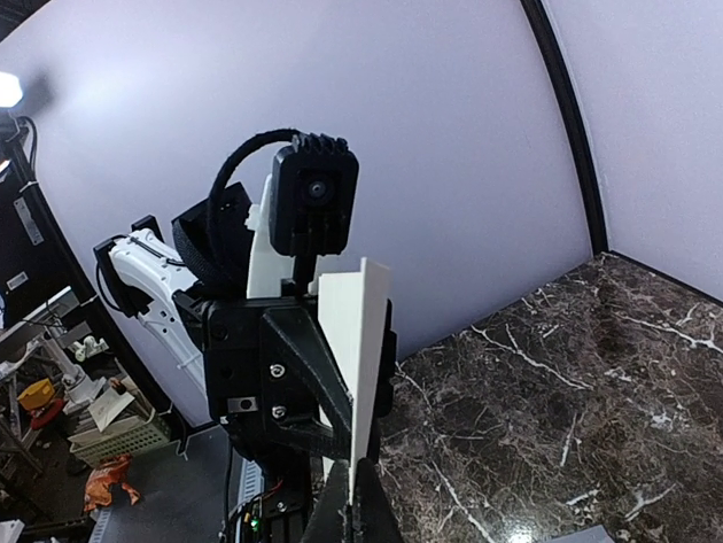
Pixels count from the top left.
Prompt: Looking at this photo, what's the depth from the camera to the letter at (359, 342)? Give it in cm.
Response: 11.6 cm

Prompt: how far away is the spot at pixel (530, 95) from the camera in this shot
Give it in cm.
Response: 67.1 cm

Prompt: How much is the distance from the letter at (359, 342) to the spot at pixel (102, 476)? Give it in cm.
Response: 83.6 cm

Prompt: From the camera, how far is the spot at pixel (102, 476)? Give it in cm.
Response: 61.5 cm

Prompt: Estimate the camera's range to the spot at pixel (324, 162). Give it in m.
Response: 0.161 m

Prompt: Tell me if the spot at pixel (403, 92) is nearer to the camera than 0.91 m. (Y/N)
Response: Y

